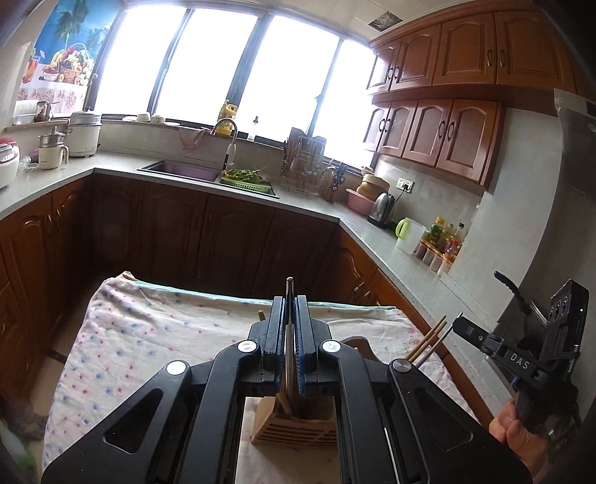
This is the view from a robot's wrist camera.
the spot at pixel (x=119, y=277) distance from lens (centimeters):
40.0
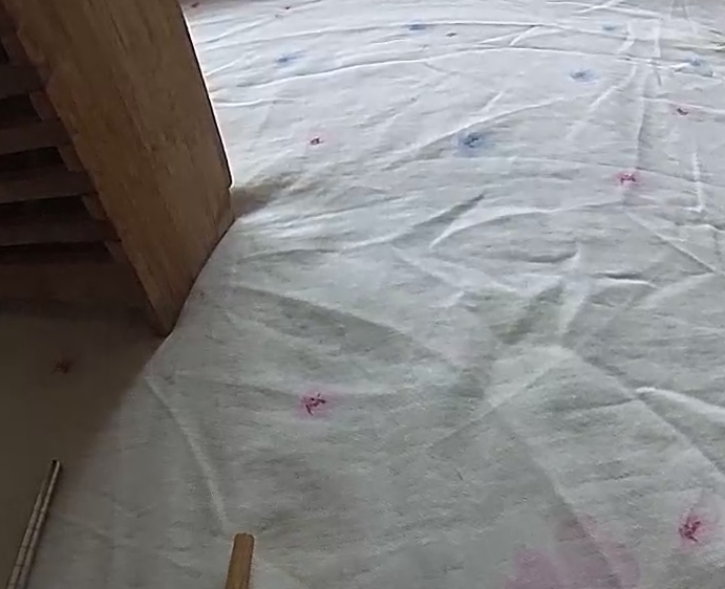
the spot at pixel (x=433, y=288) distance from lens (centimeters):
18.0
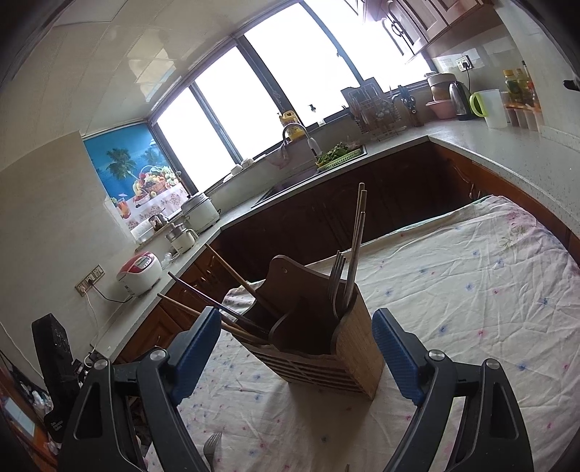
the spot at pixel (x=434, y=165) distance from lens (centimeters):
93.1
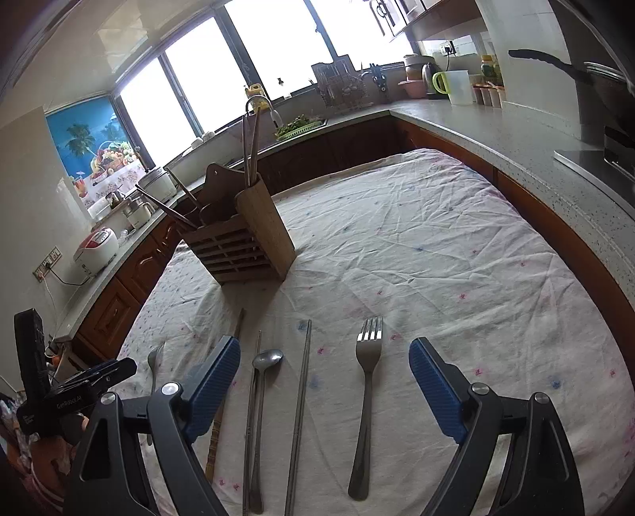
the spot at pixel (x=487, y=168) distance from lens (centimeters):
37.7
